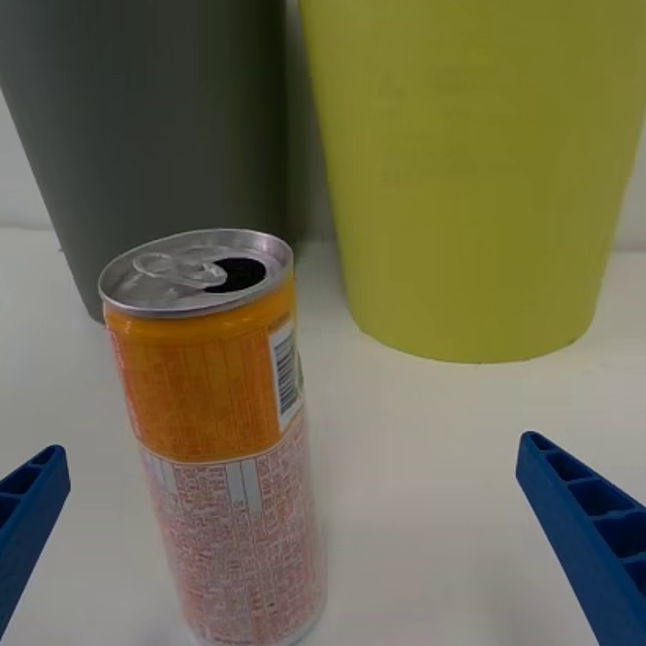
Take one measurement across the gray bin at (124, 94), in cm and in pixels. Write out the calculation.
True span ≈ 17.1 cm
Opposite edges: (22, 143), (283, 40)
Apparent span = √((283 − 22)² + (143 − 40)²) = 281 px
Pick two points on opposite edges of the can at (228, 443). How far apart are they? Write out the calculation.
True span ≈ 4.6 cm
Opposite edges: (142, 452), (306, 436)
Apparent span = √((306 − 142)² + (452 − 436)²) = 165 px
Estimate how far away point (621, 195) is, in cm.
32.5
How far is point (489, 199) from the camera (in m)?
0.293
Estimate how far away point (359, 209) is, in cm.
33.5
